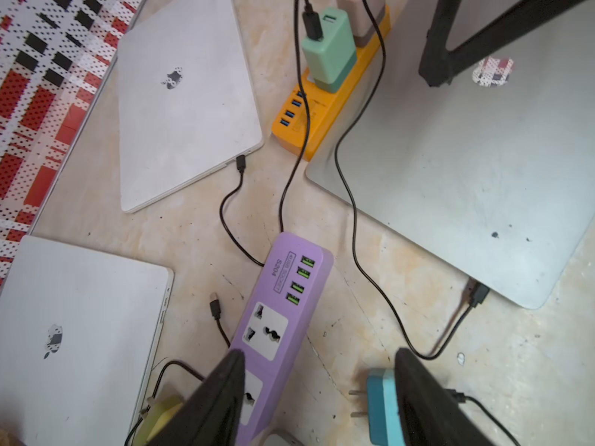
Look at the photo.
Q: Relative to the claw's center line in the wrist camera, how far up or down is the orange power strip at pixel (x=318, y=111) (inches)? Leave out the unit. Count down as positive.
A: -2.6
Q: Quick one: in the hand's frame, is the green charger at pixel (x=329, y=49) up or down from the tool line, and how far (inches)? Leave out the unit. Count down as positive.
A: -4.4
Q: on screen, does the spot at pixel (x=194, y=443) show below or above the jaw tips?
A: Below.
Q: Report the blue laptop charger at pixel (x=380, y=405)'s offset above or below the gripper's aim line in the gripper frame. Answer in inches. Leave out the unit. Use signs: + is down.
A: 3.8
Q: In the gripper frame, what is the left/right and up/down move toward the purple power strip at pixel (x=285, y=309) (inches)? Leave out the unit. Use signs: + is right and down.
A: [-1.0, 2.6]
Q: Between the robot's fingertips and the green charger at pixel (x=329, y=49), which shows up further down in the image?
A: The robot's fingertips.
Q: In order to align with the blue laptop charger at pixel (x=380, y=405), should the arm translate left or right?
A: right
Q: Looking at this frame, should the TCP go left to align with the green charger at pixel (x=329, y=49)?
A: No.
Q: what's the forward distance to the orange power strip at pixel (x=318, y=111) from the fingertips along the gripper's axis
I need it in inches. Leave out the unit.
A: 7.8
